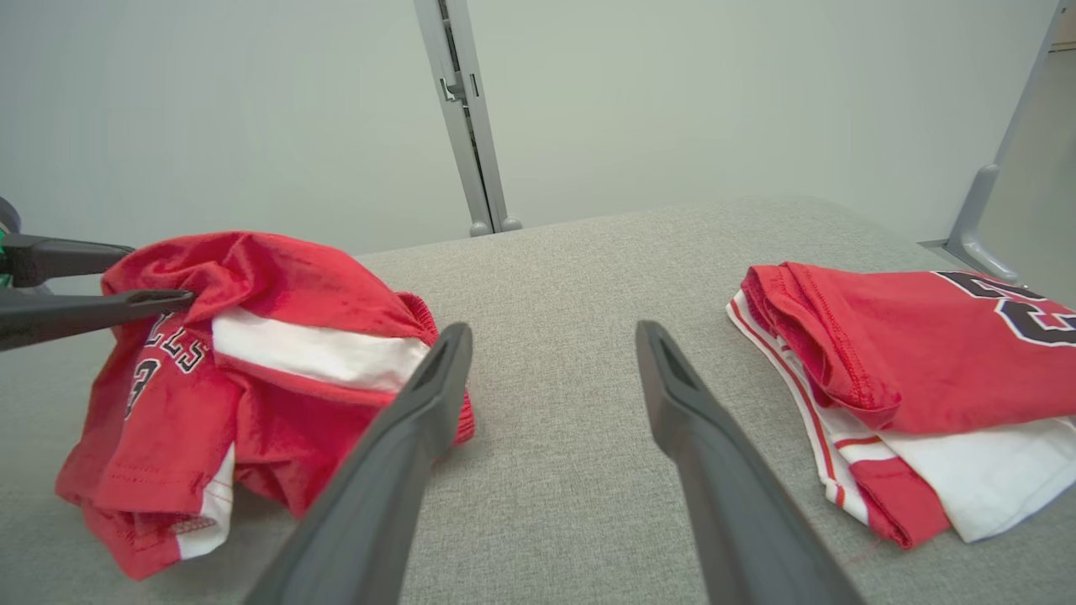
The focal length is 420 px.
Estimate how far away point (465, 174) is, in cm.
79.7
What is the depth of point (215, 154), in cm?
74.3
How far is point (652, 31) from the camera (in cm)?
66.3
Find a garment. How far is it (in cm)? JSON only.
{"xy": [269, 294], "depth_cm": 24.0}
